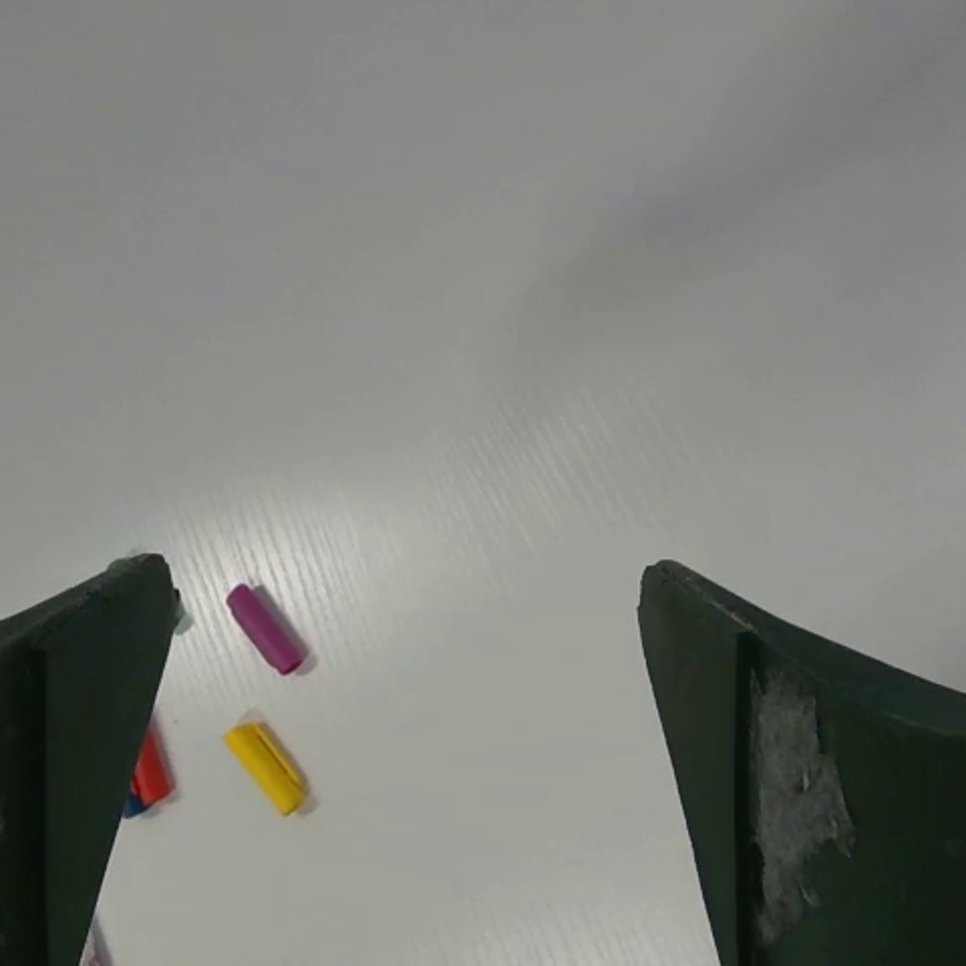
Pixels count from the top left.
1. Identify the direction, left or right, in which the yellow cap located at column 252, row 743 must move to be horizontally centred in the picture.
right
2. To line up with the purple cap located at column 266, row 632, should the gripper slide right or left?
left
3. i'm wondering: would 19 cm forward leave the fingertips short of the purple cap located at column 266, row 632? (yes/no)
no
